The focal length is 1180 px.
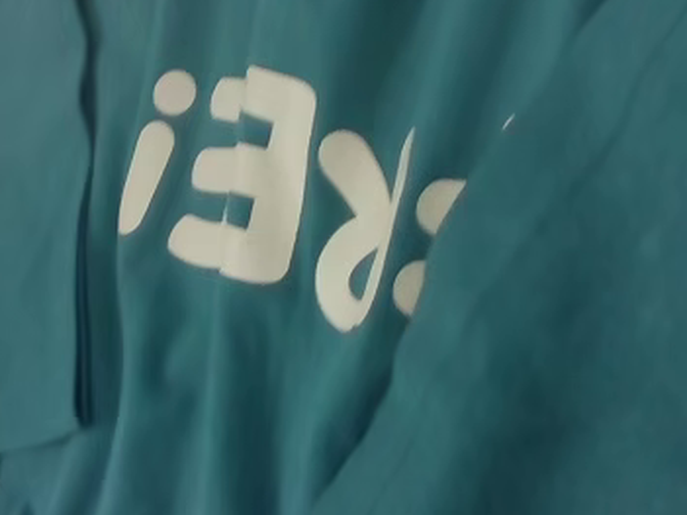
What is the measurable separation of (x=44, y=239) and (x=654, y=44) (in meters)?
0.230

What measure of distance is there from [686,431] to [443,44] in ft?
0.360

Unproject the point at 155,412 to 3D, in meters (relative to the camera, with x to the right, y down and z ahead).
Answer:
(-0.053, 0.044, 0.335)

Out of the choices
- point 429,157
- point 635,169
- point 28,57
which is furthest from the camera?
point 28,57

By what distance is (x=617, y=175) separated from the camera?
23.8 cm

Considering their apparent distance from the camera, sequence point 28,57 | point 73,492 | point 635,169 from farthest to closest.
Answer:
point 28,57
point 73,492
point 635,169

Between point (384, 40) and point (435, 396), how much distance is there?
9.1 cm

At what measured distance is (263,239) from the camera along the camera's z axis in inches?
12.27

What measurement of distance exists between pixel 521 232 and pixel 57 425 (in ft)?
0.604

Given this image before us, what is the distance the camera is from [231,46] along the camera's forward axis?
0.344 metres

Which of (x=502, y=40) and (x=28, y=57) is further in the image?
(x=28, y=57)

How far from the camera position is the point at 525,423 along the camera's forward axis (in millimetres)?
243

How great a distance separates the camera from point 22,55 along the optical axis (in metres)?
0.428

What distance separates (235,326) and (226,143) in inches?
2.23

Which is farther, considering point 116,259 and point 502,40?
point 116,259

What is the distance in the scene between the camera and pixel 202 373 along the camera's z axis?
1.076 ft

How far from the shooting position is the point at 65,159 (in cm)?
39.6

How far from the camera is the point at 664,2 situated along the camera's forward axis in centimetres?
23.9

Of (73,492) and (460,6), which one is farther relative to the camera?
(73,492)

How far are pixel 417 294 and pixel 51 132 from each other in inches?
7.30

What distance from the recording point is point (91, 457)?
14.09 inches

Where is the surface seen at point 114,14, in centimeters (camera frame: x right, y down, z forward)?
(-7.6, -8.0, 39.3)

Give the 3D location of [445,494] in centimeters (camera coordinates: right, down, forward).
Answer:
(2.1, 5.0, 25.0)
